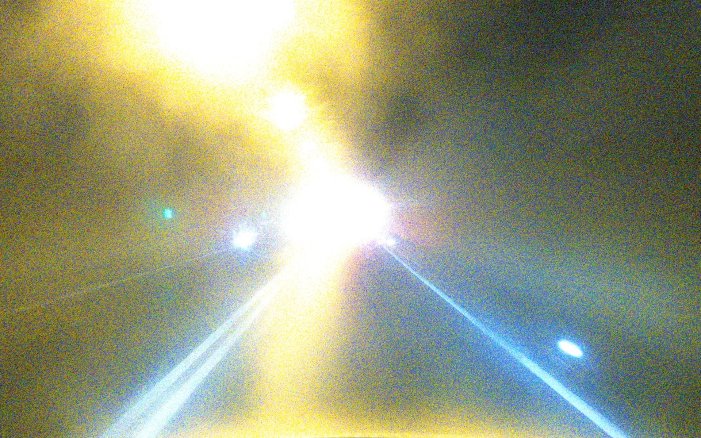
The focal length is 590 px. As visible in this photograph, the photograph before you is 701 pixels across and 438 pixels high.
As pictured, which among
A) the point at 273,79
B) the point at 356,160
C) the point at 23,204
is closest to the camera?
the point at 23,204

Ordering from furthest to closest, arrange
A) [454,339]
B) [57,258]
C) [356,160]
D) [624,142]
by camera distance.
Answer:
[356,160]
[57,258]
[624,142]
[454,339]

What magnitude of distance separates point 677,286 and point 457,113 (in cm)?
1137

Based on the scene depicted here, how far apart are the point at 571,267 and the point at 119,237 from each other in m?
13.0

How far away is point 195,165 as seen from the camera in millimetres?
25858

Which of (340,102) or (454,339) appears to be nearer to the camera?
(454,339)

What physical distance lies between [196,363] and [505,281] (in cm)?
766

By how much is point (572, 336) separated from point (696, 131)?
2.52 meters

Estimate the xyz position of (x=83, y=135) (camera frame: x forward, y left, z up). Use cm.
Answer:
(1486, 688, 191)

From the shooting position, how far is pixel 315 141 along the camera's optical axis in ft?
99.3

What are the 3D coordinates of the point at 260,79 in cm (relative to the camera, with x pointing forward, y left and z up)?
(1634, 265, 361)

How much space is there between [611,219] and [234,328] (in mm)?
5433

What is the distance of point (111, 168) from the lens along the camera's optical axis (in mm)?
17187

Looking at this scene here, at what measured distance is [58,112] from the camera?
44.1 ft

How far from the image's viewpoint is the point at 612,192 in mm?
8306

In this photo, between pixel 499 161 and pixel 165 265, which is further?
pixel 165 265

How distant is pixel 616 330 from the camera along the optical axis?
282 inches

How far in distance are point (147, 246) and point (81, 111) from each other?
6.49 m

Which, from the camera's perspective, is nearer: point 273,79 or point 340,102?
point 273,79

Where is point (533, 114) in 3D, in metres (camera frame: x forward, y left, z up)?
(11.43, -3.44, 1.87)

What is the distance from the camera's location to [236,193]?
117 feet

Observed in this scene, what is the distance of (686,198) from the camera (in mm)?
6566

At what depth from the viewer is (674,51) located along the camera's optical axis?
261 inches
